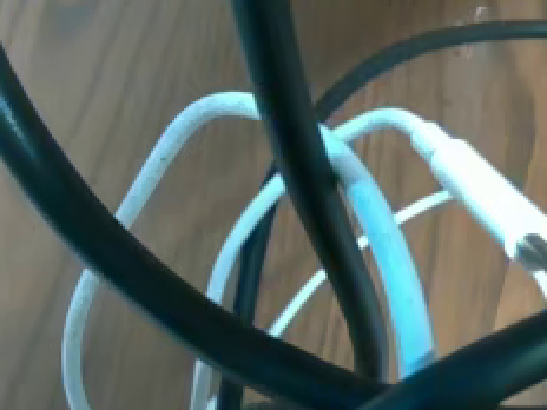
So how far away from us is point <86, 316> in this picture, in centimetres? 35.6 centimetres
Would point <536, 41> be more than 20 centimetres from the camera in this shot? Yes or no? Yes
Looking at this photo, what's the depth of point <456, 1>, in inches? 13.6 inches
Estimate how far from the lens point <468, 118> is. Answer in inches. 12.5 inches
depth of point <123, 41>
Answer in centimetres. 41.9 centimetres
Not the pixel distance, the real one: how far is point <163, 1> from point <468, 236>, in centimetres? 21.2 centimetres
